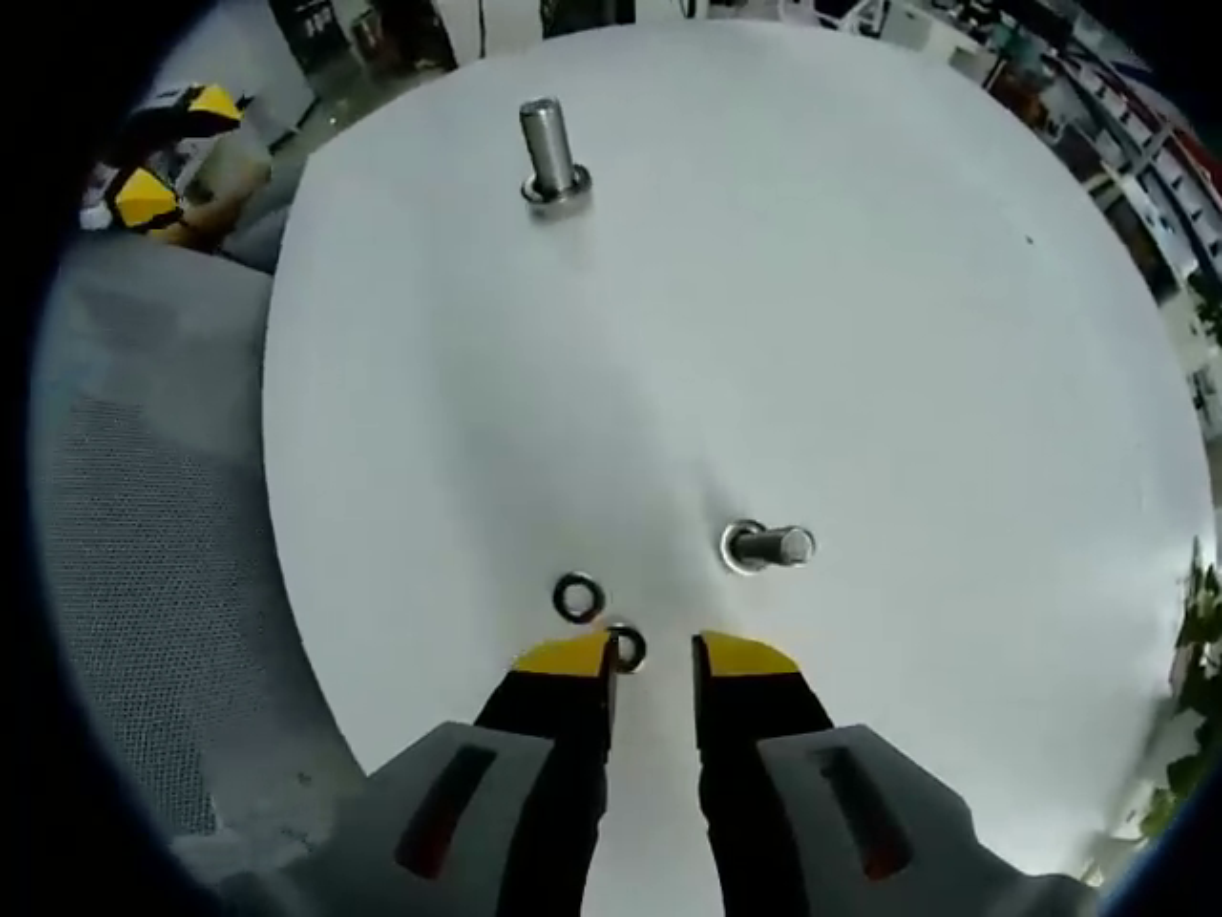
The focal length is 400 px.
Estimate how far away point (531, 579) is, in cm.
14.3
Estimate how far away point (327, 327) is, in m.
0.177
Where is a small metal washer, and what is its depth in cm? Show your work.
Pixel: (583, 581)
Opposite edges: (558, 579), (595, 615)
Size in pixels = sqrt((595 - 558)^2 + (615 - 579)^2) = 52 px
Physical size: about 1.9 cm
Distance = focal length * physical size / size in pixels = 400 * 1.9 / 52 = 14.6 cm
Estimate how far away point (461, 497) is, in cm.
15.1
